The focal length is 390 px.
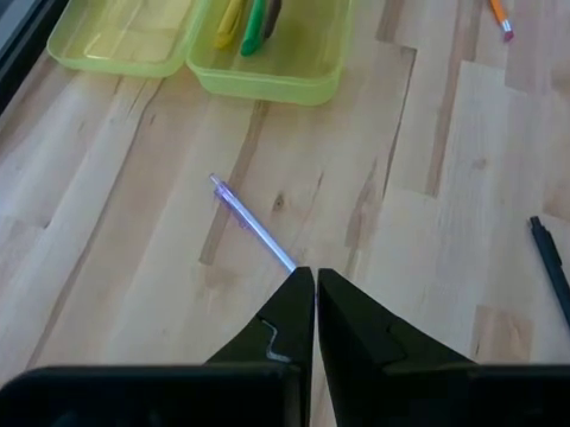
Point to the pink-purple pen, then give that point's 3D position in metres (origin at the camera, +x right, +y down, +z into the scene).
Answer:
(253,225), at (-0.026, 0.010, 0.314)

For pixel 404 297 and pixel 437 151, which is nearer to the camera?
pixel 404 297

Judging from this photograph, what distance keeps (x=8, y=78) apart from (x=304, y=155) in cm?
28.8

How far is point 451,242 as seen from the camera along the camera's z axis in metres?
0.314

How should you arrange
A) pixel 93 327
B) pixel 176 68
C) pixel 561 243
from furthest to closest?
pixel 176 68 > pixel 561 243 > pixel 93 327

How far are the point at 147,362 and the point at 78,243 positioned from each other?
11.3 centimetres

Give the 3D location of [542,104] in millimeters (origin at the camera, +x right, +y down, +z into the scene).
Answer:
(241, -102, 362)

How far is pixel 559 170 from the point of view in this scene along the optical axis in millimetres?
338

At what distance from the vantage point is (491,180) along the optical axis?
1.095 ft

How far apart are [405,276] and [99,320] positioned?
9.45 inches

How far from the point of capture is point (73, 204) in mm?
323

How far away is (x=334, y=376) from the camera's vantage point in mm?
84

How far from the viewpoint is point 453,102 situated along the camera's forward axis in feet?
1.187

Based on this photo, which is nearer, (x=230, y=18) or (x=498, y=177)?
(x=498, y=177)

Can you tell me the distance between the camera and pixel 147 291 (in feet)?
0.979

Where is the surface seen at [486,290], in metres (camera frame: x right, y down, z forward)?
(0.157, 0.060, 0.301)

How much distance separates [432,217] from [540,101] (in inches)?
6.53

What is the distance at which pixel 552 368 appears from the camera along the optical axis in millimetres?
36
